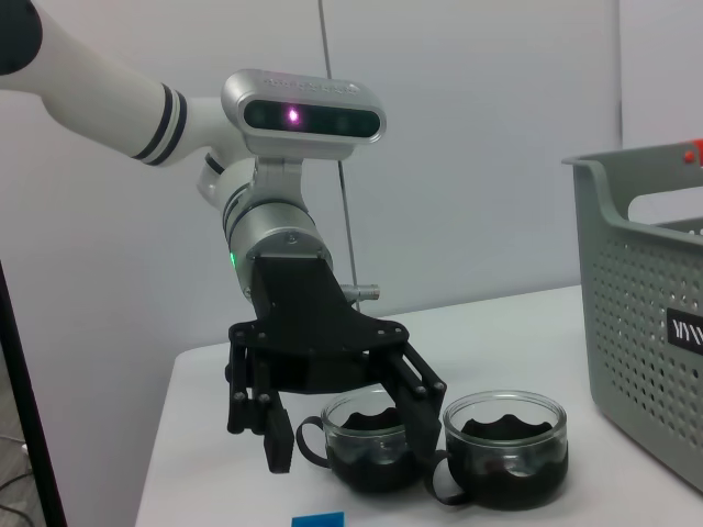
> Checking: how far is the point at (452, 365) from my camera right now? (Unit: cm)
About 65.4 cm.
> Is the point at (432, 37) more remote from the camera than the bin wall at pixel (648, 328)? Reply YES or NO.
YES
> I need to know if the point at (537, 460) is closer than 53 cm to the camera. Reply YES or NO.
YES
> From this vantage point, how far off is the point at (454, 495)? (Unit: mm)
Estimated at 417 mm.
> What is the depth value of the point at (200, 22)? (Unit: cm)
It's roughly 76.9 cm from the lens.
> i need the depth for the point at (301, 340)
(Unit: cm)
The depth is 36.2 cm.
